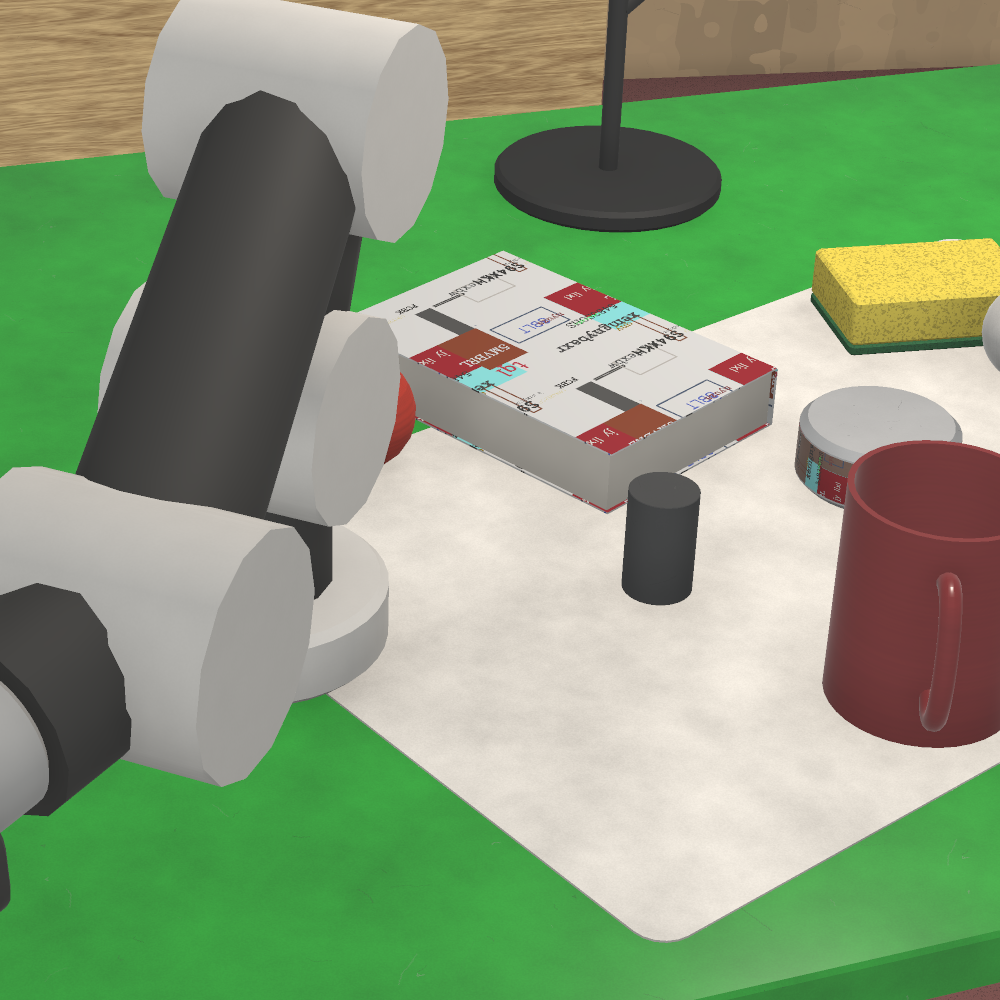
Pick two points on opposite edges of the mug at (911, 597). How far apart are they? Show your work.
Physical size ~ 13.7 cm
Edges: (911, 441), (911, 745)
Size in the image = 745 - 441 = 304 px
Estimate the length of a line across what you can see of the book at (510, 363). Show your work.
Physical size ~ 21.3 cm
Edges: (375, 305), (719, 452)
Size in the image = sqrt((719 - 375)**2 + (452 - 305)**2) = 374 px
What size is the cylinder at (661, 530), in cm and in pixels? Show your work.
Physical size ~ 6.4 cm
Edges: (655, 604), (666, 472)
Size in the image = sqrt((666 - 655)**2 + (604 - 472)**2) = 132 px
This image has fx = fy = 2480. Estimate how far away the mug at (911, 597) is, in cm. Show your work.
Distance = focal length * physical size / size in the image = 2480 * 13.7 / 304 = 111.8 cm
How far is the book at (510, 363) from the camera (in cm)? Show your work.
Distance = focal length * physical size / size in the image = 2480 * 21.3 / 374 = 141.2 cm
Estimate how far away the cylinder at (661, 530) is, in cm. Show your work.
Distance = focal length * physical size / size in the image = 2480 * 6.4 / 132 = 120.2 cm
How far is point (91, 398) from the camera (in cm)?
136.2
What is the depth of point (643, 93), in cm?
387.3
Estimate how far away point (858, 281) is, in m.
1.443
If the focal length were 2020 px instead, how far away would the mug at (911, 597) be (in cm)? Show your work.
Distance = focal length * physical size / size in the image = 2020 * 13.7 / 304 = 91.0 cm
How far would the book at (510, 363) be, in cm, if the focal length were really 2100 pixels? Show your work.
Distance = focal length * physical size / size in the image = 2100 * 21.3 / 374 = 119.6 cm
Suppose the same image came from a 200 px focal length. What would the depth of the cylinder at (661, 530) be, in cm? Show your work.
Distance = focal length * physical size / size in the image = 200 * 6.4 / 132 = 9.7 cm
